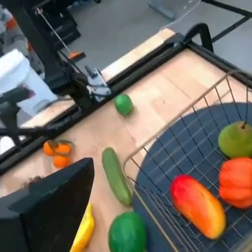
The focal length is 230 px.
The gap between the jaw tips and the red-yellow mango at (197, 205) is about 282 mm.
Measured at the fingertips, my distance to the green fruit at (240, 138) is 311 mm.
